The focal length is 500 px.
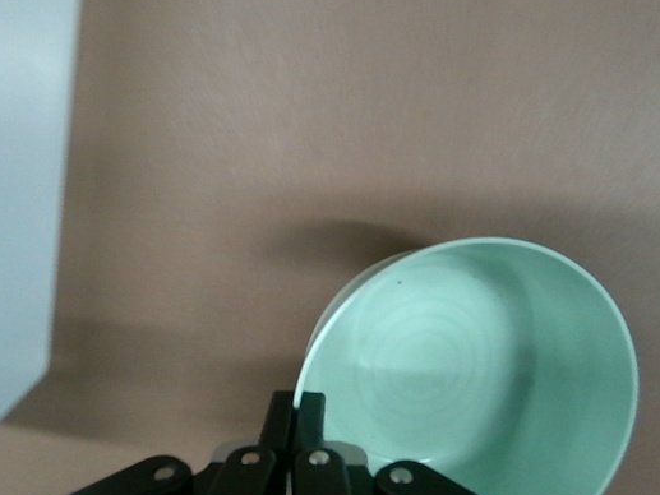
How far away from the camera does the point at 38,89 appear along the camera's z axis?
17.3cm

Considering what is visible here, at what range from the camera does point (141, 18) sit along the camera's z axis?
0.187 metres

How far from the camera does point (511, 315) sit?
0.193 m

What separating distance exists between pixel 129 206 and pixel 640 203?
206mm

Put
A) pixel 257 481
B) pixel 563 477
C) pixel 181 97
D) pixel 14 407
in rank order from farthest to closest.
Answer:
pixel 14 407, pixel 181 97, pixel 563 477, pixel 257 481

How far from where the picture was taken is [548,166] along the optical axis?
7.71 inches

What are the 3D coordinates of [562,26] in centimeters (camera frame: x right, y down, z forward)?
(8.8, -8.4, 18.7)

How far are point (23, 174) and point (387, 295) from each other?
13.9cm

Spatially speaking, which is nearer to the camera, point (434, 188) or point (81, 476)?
point (434, 188)

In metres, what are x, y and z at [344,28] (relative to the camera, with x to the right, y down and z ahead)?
(0.005, -0.083, 0.188)

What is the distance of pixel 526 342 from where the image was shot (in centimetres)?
19.4

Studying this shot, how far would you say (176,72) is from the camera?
0.626 ft

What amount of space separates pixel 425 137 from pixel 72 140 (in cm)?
14.0

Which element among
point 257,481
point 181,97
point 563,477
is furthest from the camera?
point 181,97

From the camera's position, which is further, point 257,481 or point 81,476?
point 81,476

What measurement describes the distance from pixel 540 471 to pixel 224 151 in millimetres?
168

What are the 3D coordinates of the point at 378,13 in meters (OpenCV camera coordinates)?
(0.018, -0.088, 0.187)

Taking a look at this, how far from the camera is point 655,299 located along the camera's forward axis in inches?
8.05

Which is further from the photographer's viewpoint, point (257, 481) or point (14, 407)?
point (14, 407)

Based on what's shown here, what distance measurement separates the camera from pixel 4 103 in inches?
6.12

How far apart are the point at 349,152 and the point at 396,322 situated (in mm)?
70

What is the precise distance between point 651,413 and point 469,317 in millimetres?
97

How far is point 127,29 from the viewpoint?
0.617 feet
